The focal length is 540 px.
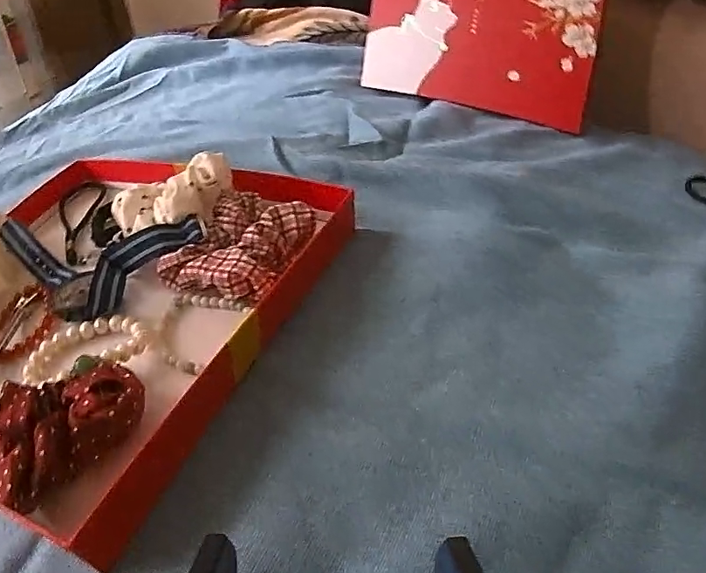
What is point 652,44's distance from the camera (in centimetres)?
47.5

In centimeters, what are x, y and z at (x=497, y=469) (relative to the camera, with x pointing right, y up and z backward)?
(6.2, -7.5, -21.1)

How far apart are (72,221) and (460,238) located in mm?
290

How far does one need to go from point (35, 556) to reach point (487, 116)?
502 millimetres

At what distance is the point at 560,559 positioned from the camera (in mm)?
176

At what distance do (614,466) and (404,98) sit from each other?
17.19 inches

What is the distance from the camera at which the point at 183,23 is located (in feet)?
3.714

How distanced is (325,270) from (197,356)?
0.093 meters

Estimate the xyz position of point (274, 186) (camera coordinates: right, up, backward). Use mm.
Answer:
(-52, 70, -360)

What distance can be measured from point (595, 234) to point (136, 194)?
0.301 meters

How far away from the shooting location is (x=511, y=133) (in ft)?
1.505

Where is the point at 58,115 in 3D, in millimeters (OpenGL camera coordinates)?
(-384, 252, -624)

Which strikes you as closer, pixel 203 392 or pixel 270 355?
pixel 203 392

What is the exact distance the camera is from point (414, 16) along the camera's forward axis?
0.505 meters

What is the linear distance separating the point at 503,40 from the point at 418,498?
1.454 ft

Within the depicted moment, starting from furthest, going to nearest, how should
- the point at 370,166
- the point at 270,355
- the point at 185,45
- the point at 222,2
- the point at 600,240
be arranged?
the point at 222,2 > the point at 185,45 > the point at 370,166 > the point at 600,240 > the point at 270,355

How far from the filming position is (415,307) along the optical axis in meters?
0.290

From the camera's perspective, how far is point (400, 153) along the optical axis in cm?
44.5

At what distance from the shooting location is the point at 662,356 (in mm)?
251

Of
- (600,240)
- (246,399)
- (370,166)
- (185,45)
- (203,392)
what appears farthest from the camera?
(185,45)

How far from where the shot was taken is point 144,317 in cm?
28.7

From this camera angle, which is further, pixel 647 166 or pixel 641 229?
pixel 647 166

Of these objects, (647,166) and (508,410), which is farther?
(647,166)
